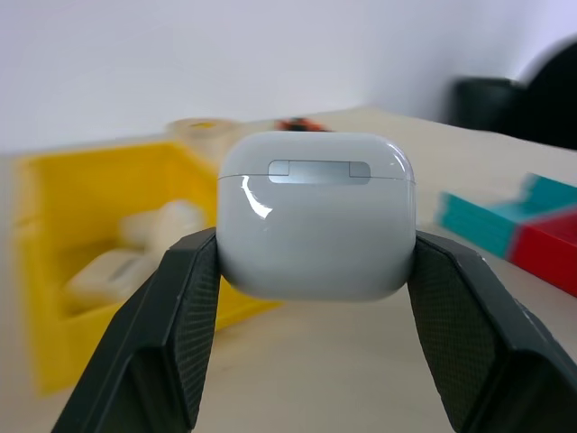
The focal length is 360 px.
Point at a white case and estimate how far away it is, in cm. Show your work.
Position in the image: (315, 225)
Edges: (218, 214), (415, 217)
Size in the image = √((415 − 218)² + (217 − 214)²) = 197 px
Real size ≈ 5.1 cm
Distance = focal length × real size ÷ size in the image = 360 × 5.1 ÷ 197 = 9.3 cm
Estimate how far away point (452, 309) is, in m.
0.071
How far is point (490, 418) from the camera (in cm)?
6.2
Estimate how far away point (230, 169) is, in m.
0.092
